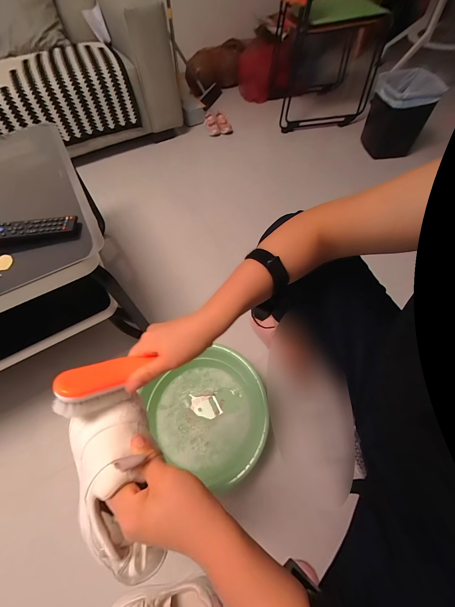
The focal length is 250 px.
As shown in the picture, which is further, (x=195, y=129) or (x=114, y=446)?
(x=195, y=129)

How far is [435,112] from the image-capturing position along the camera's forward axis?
1231 mm

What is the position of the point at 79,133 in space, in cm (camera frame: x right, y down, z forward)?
(-79.8, -91.1, 132.2)

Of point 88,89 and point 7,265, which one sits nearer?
point 7,265

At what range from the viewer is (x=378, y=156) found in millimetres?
1423

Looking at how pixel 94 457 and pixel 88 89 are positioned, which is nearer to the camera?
pixel 94 457

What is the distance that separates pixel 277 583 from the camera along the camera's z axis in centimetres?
21.2

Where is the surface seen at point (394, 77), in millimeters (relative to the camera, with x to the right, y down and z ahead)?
(885, -1196, 1324)

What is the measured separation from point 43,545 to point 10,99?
2.211m

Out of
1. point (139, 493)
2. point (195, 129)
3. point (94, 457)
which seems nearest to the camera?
point (139, 493)

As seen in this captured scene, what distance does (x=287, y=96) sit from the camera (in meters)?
2.043

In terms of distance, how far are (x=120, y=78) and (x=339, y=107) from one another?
1749 mm

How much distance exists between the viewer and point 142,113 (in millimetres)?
1421

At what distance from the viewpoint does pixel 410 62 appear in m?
1.760

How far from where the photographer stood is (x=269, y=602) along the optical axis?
201 mm

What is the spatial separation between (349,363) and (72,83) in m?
1.639

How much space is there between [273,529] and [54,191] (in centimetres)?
96.5

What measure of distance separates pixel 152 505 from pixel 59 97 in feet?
5.438

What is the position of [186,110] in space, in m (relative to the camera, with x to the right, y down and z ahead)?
(-0.285, -1.324, 1.694)

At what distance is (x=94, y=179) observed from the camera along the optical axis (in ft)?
5.177

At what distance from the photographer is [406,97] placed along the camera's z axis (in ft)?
3.874

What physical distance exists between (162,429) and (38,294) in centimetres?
47.0

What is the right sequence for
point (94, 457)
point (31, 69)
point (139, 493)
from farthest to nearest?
point (31, 69) > point (94, 457) > point (139, 493)
